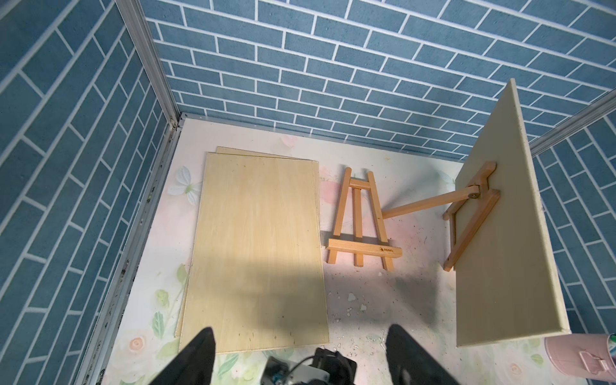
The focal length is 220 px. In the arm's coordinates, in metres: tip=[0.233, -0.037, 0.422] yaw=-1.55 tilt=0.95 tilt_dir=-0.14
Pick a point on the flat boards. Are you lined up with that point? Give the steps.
Flat boards: at (260, 250)
Going straight down, the gripper lands at: (260, 324)
Error right in the image ~ -0.012 m
Error up in the image ~ 0.147 m
Image right, in the arm's axes = (cos(yaw), sin(yaw)) = (cos(-1.55), sin(-1.55)) = (0.021, -1.000)
Image up, in the arm's axes = (-sin(yaw), cos(yaw)) = (1.000, 0.021)
Move = error right * image right + error up * image up = -0.012 * (0.021, -1.000) + 0.147 * (1.000, 0.021) = (0.147, 0.015) m
New position = tip + move = (0.233, -0.037) + (0.147, 0.015) = (0.380, -0.022) m
Distance to move = sqrt(0.147**2 + 0.015**2) = 0.148 m
Lined up (within 0.02 m)? 0.148 >= 0.02, so no
